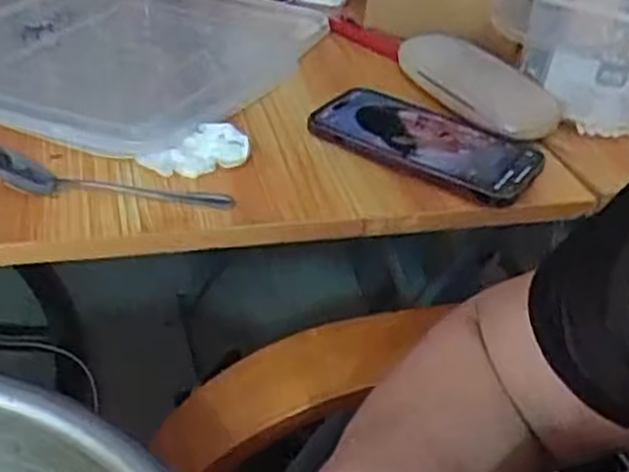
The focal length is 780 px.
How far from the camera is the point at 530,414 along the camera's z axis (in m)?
0.362

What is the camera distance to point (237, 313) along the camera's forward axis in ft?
4.575

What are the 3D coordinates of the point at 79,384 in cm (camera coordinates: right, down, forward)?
(-40.9, 25.9, 134.9)

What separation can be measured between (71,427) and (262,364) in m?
0.182

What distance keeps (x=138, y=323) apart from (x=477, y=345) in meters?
1.069

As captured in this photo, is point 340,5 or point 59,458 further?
point 340,5

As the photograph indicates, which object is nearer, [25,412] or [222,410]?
[25,412]

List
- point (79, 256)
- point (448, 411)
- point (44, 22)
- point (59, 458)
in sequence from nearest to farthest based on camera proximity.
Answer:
point (448, 411), point (59, 458), point (79, 256), point (44, 22)

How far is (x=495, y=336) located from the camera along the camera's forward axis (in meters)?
0.375

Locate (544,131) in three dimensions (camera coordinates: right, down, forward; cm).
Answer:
(17.4, -8.0, 60.3)

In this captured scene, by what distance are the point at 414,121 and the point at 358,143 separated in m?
0.057

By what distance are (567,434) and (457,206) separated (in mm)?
201

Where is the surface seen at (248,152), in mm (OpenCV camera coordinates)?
(-44, -56, 520)

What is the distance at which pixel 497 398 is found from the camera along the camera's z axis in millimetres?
358

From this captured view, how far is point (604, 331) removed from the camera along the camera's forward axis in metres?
0.284

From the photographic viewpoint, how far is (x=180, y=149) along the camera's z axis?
513 millimetres

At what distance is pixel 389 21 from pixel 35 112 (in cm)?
37.8

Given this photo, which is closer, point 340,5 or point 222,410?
point 222,410

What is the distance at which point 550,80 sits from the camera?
0.603 meters

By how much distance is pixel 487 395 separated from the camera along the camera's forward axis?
14.03 inches

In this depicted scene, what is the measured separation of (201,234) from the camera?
47.4 cm

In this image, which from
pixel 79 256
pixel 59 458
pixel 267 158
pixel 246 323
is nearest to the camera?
pixel 59 458

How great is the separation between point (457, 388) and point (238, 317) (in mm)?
1071
